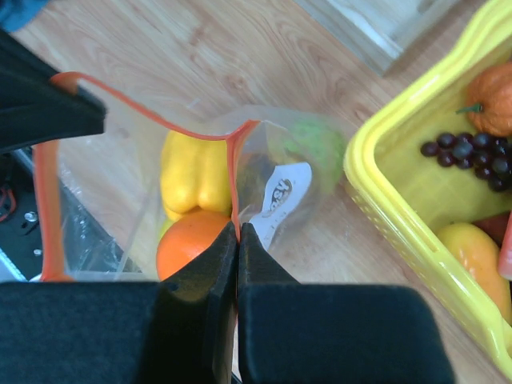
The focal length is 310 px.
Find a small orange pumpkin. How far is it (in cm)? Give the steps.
Location: (490, 91)
Edges: (484, 70), (484, 131)
Apparent size = 131 - 70 = 61 px
Actual size: about 6.7 cm
Distance = focal length * actual size / apparent size = 310 * 6.7 / 61 = 34.0 cm
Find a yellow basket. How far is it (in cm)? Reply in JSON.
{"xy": [408, 186], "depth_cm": 39.3}
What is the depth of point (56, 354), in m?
0.029
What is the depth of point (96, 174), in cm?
43.9
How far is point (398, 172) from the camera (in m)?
0.395
